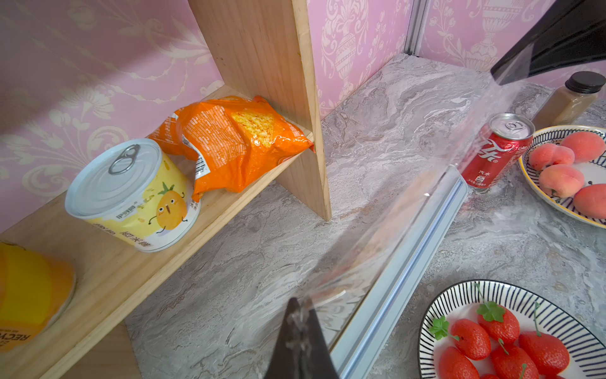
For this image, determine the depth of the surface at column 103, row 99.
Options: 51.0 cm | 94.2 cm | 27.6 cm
27.6 cm
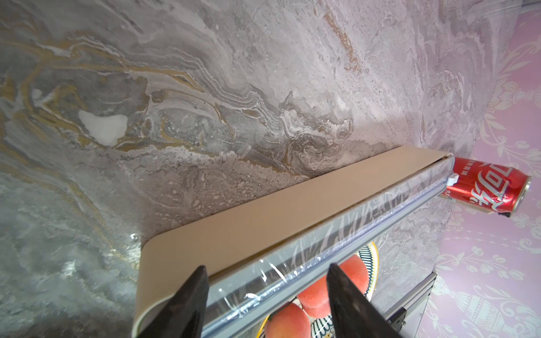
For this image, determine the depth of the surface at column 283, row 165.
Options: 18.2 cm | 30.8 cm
18.2 cm
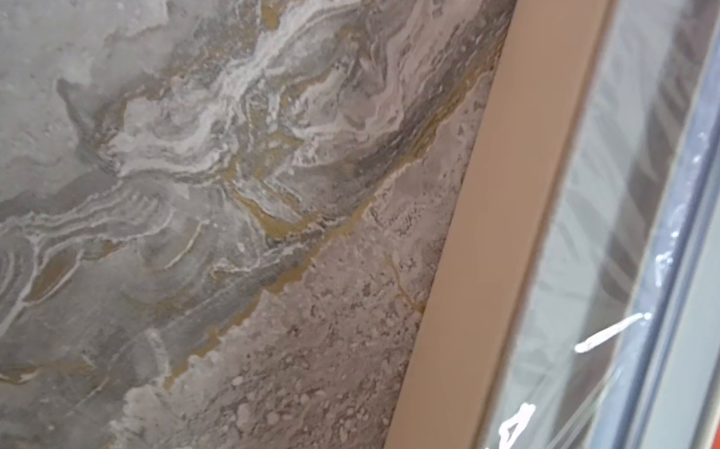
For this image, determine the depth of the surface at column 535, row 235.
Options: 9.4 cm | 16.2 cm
9.4 cm
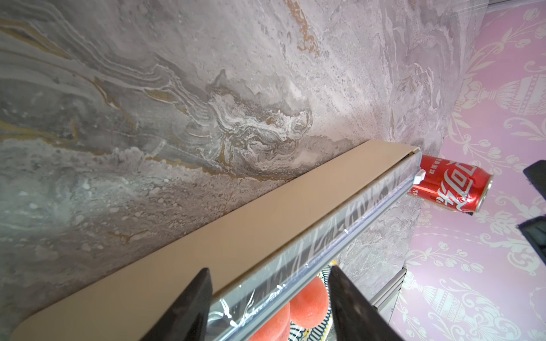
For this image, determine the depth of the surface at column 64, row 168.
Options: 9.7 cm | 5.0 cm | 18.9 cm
9.7 cm
